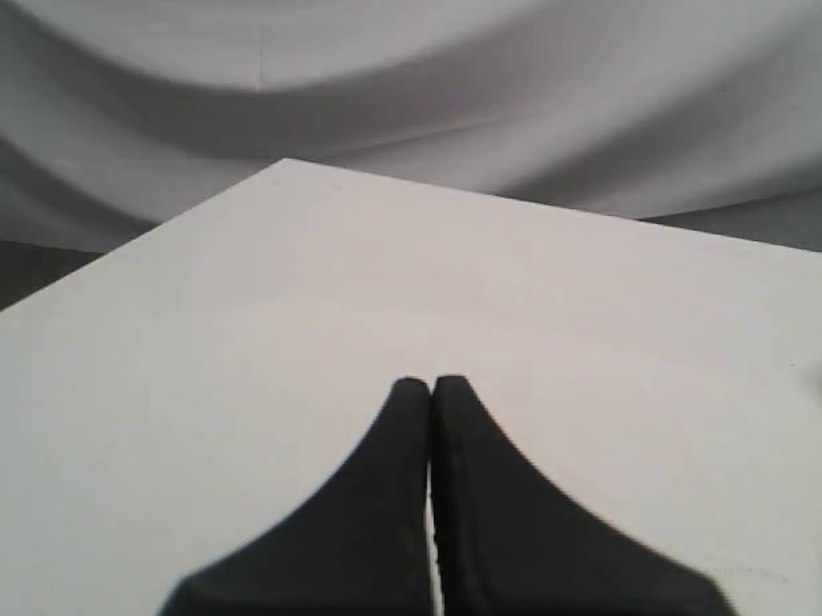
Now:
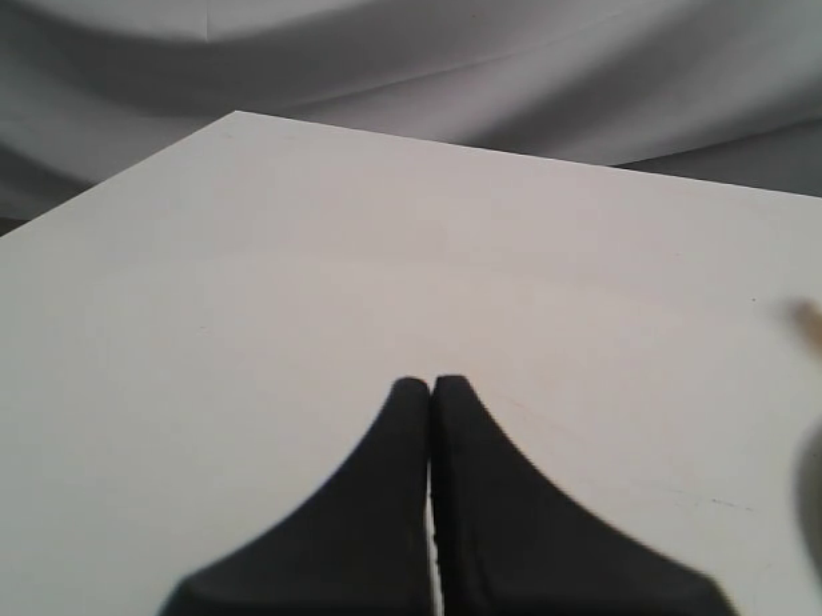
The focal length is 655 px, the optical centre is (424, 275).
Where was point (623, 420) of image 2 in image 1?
[659, 485]
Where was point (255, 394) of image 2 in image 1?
[298, 441]
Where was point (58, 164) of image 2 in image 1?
[110, 201]
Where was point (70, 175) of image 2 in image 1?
[120, 212]
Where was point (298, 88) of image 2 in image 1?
[341, 136]
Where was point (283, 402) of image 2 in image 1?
[325, 451]
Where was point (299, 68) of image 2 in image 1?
[344, 117]
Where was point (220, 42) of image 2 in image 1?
[270, 91]
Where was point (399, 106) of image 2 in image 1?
[438, 155]
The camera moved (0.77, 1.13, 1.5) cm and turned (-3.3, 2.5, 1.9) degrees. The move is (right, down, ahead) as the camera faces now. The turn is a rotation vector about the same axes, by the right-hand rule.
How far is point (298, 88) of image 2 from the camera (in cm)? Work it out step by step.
In image 1: (341, 136)
Lens distortion: small
Without the rotation = (341, 136) rotated by (3.3, -2.5, -1.9) degrees = (305, 98)
Parallax in y = 98 − 88 = 10 px
Pixels from centre = 98 − 275 = -177 px
Depth = (focal length × move down − pixels from centre × move ahead) / parallax = (655 × 1.13 − (-177) × 1.5) / 10 = (740.15 − (-265.5)) / 10 = 1005.65 / 10 = 100.6 cm
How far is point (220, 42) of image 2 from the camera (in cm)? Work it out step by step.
In image 1: (270, 91)
Lens distortion: small
Without the rotation = (270, 91) rotated by (3.3, -2.5, -1.9) degrees = (230, 53)
Parallax in y = 53 − 42 = 11 px
Pixels from centre = 53 − 275 = -222 px
Depth = (focal length × move down − pixels from centre × move ahead) / parallax = (655 × 1.13 − (-222) × 1.5) / 11 = (740.15 − (-333)) / 11 = 1073.15 / 11 = 97.6 cm
